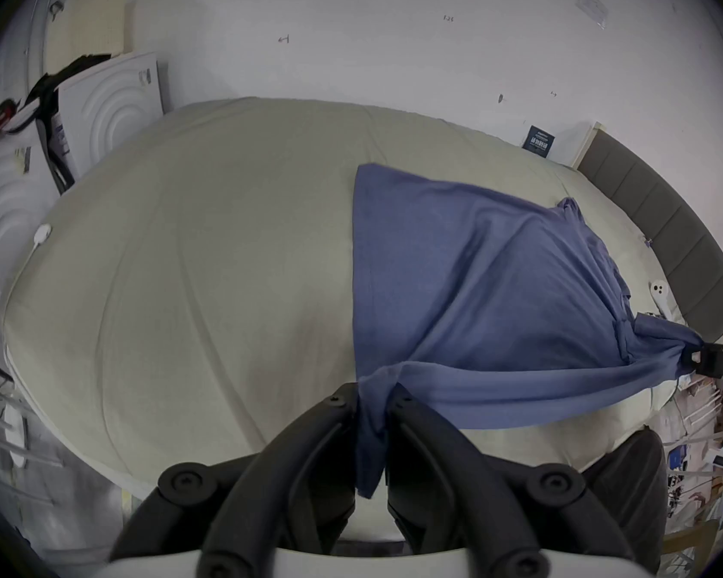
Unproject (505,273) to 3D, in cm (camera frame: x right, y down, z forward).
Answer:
(19.6, -2.0, 29.6)

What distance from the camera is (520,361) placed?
0.744 ft

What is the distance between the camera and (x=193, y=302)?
0.727 feet

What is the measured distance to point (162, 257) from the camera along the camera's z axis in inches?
9.68

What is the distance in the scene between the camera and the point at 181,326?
20.4cm

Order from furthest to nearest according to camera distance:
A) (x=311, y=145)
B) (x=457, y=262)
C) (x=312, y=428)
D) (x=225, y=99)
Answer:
(x=225, y=99)
(x=311, y=145)
(x=457, y=262)
(x=312, y=428)

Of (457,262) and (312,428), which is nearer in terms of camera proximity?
(312,428)

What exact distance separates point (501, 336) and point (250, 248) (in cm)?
31.1

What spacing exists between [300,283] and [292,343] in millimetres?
68

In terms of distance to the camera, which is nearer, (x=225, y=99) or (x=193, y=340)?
(x=193, y=340)

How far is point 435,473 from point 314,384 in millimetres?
160

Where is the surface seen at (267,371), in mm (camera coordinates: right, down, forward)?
(-83, 73, 197)

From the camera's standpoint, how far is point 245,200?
1.063 feet

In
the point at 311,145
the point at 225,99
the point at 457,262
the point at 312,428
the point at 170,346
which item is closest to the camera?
the point at 312,428

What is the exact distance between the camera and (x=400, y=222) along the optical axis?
0.329 metres

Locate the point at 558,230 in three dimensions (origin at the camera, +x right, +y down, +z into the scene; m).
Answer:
(0.403, -0.116, 0.385)

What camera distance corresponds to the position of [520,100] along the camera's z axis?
76.4 cm

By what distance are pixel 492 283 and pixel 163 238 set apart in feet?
1.467

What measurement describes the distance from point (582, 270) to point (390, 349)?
15.99 inches

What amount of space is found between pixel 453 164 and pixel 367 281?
0.429 metres

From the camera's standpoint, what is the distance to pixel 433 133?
64.6cm

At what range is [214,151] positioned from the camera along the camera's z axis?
0.413m

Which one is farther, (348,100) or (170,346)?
(348,100)
